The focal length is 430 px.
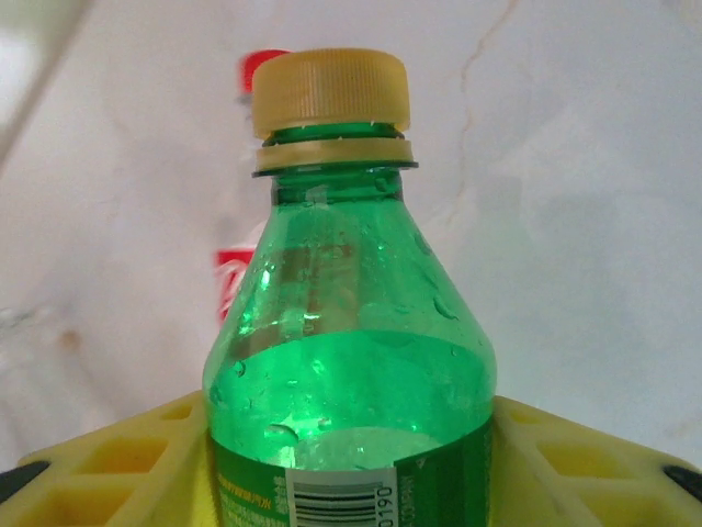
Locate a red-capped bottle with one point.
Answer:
(248, 73)

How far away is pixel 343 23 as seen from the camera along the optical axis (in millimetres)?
208

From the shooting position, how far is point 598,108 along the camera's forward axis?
16.4cm

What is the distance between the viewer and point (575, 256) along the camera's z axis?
0.564 ft

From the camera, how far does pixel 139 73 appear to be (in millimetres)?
272

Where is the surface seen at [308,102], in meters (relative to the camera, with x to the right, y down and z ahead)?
(-0.007, -0.027, 0.073)

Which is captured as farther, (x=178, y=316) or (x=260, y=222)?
(x=178, y=316)

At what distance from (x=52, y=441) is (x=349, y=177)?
1.337ft

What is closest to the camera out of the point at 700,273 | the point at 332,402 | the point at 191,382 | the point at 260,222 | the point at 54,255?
the point at 332,402

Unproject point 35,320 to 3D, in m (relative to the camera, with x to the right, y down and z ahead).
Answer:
(-0.257, 0.046, 0.350)

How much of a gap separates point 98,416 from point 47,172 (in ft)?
0.62

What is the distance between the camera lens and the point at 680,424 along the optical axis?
16.1cm

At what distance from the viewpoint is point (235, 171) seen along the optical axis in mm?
245

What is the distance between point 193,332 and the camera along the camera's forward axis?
271mm

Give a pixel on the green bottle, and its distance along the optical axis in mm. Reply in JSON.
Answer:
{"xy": [341, 363], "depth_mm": 65}

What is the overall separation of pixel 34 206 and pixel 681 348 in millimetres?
419

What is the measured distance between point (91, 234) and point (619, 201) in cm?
32.3

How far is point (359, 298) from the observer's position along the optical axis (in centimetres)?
6.8

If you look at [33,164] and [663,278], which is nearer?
[663,278]
